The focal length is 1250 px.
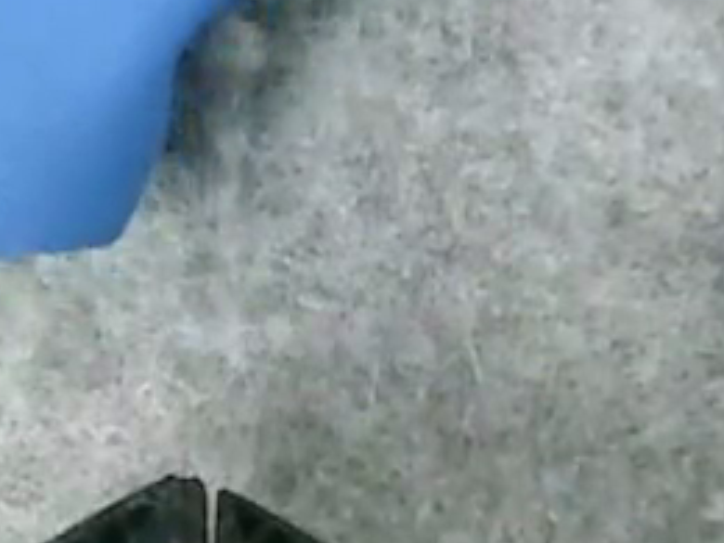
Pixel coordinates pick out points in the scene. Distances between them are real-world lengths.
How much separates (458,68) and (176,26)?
3.4 centimetres

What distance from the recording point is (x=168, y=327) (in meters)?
0.14

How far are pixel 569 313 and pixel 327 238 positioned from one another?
2.8 centimetres

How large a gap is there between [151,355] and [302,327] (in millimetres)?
17

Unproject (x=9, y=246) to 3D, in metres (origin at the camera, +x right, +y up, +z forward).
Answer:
(-0.037, 0.003, 0.129)

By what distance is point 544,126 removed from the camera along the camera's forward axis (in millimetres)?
142

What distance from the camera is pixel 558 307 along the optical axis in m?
0.14

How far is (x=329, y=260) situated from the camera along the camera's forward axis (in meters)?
0.14

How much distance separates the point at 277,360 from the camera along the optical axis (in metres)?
0.14

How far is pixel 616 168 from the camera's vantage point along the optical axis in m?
0.14

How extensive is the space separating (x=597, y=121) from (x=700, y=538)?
4.7 centimetres

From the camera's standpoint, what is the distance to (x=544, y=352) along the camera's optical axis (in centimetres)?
13.9

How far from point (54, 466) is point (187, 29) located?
0.166ft

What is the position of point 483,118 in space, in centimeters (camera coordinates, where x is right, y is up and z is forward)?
(1.4, 1.7, 14.3)

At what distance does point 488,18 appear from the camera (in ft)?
0.47

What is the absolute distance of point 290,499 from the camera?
5.41 inches

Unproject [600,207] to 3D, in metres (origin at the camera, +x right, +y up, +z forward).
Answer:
(0.026, 0.007, 0.141)

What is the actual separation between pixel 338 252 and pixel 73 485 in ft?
0.13
